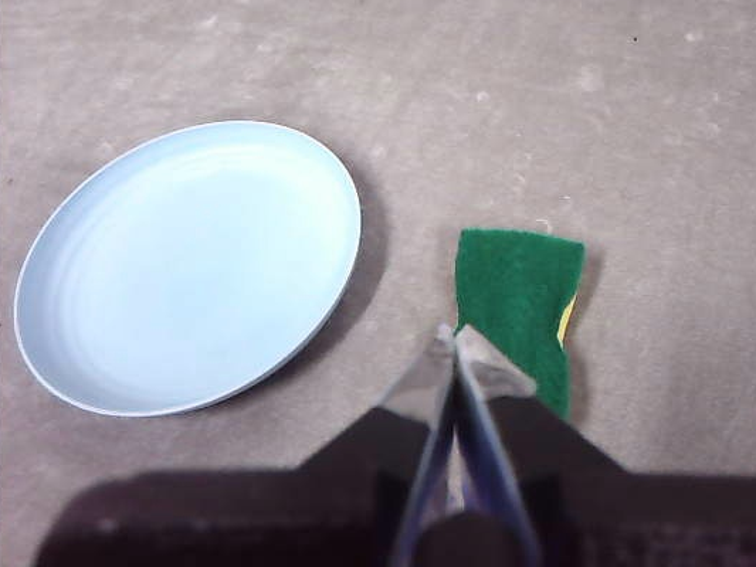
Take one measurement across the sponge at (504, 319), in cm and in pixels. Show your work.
Real size ≈ 5.3 cm
Edges: (458, 315), (564, 326)
Size in the image = √((564 - 458)² + (326 - 315)²) = 107 px
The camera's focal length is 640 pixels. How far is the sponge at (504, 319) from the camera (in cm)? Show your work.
Distance from the camera = focal length × real size / size in the image = 640 × 5.3 / 107 = 31.7 cm
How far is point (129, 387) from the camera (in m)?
0.335
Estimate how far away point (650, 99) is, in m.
0.431
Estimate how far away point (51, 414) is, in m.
0.341
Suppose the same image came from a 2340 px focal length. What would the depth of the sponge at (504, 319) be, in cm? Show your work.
Distance from the camera = focal length × real size / size in the image = 2340 × 5.3 / 107 = 115.9 cm
